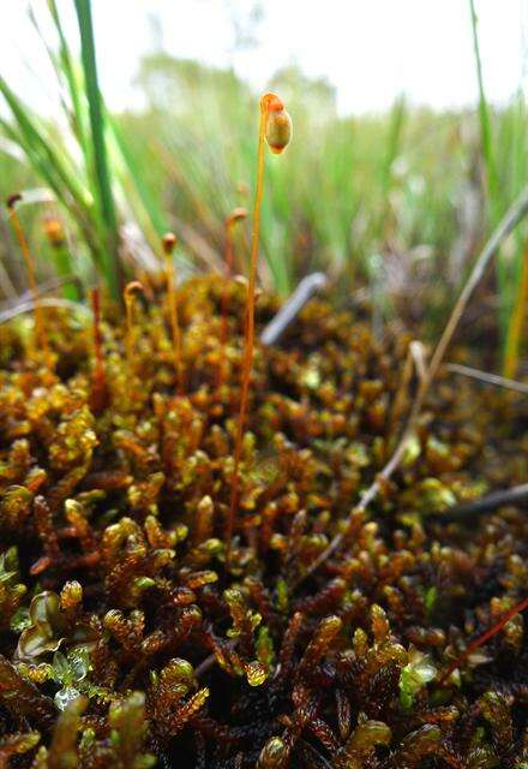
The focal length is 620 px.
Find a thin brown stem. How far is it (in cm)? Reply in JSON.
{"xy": [247, 332], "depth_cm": 3.8}
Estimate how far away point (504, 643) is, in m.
0.044
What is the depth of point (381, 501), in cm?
5.7
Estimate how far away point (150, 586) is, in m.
0.042
